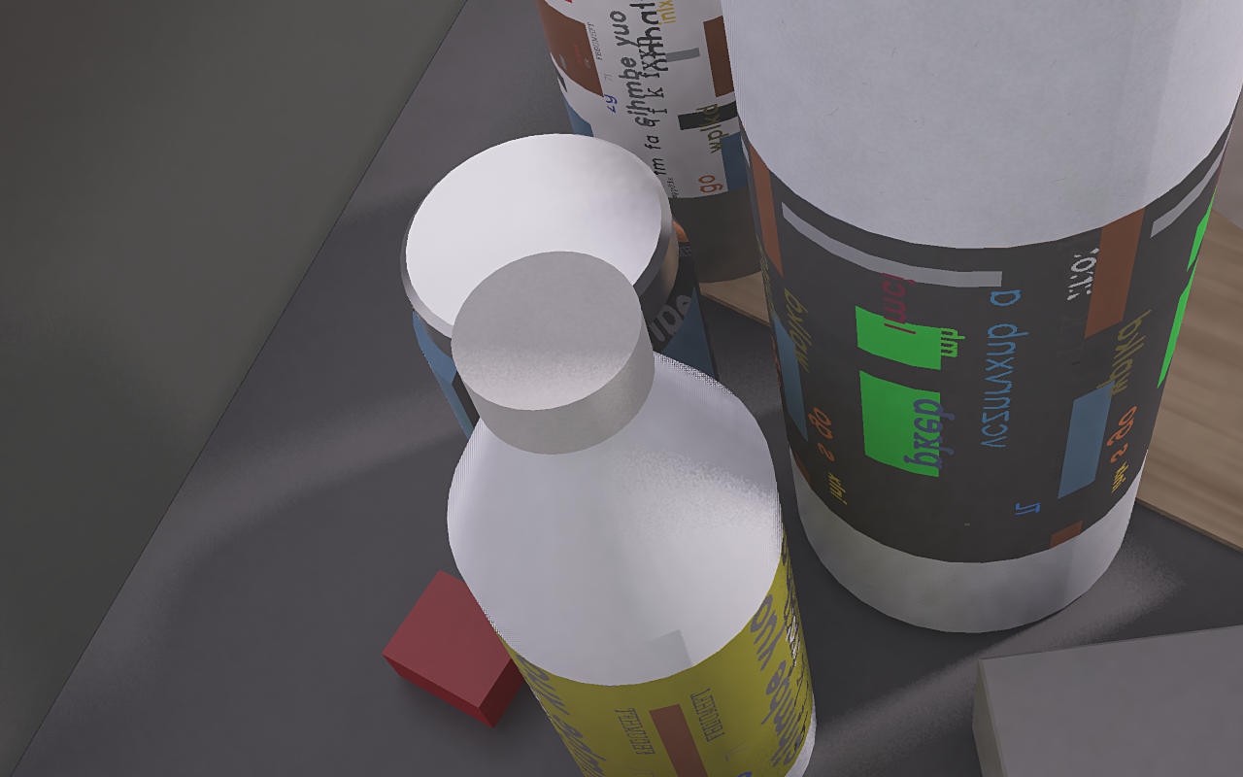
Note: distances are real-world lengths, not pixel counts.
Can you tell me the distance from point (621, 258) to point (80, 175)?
0.251m

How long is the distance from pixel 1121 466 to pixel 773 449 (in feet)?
0.366

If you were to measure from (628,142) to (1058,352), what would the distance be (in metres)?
0.164

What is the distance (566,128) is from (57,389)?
0.196 metres

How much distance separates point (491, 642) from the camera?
0.362 metres

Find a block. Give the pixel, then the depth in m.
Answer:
[454,652], 0.362 m

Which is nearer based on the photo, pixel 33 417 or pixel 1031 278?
pixel 1031 278

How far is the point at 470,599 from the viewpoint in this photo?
370 mm

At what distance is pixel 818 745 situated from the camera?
347 mm

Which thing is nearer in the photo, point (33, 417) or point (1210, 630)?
point (1210, 630)

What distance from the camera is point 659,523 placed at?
23.2 cm

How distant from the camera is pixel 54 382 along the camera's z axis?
1.569ft

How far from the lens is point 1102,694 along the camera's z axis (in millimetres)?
297

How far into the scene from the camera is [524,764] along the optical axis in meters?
0.358

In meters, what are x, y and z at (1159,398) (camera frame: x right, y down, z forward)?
(0.118, 0.002, 0.306)

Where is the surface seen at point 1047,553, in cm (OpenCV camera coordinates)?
(9.8, 3.8, 32.1)

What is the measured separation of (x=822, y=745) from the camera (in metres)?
0.347

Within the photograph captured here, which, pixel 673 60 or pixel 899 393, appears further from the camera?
pixel 673 60
